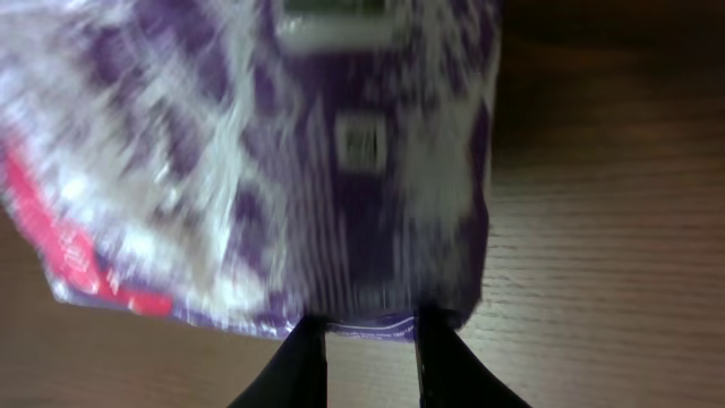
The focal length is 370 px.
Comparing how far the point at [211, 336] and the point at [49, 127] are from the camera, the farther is the point at [211, 336].
